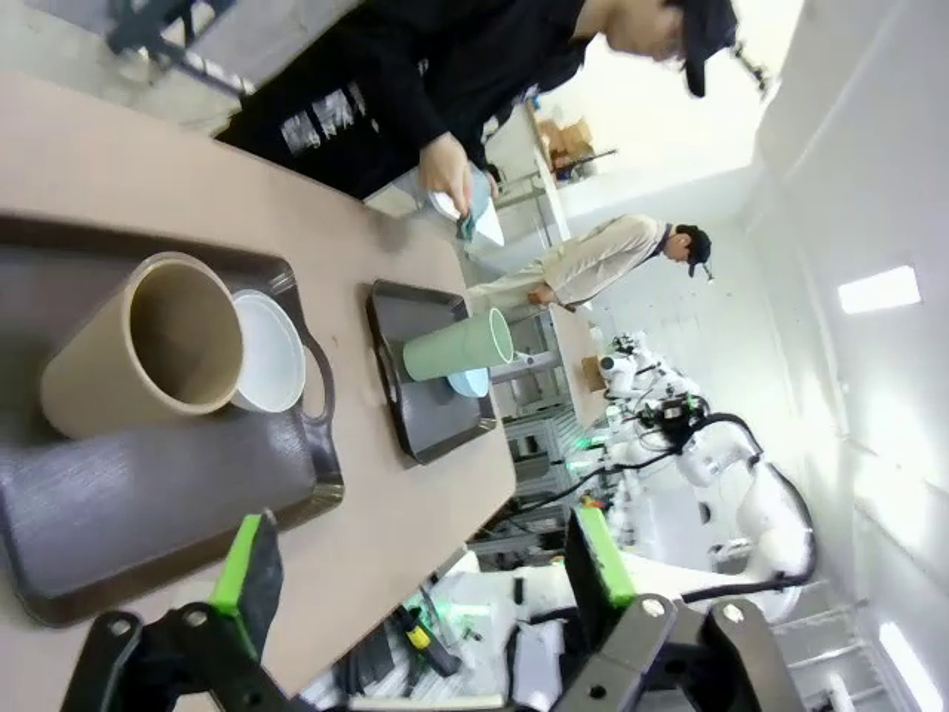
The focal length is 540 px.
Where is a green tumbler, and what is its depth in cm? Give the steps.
Location: (476, 341)
Edges: (404, 356), (508, 334)
Span in the image = √((508 - 404)² + (356 - 334)²) = 106 px
Real span ≈ 16.5 cm
Depth = focal length × real span / span in the image = 540 × 16.5 / 106 = 84.1 cm
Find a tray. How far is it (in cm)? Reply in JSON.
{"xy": [110, 515], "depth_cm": 33.4}
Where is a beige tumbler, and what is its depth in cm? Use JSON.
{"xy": [156, 356], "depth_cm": 32.5}
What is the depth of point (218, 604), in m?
0.096
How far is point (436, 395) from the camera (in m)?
0.918
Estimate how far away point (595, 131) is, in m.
4.149
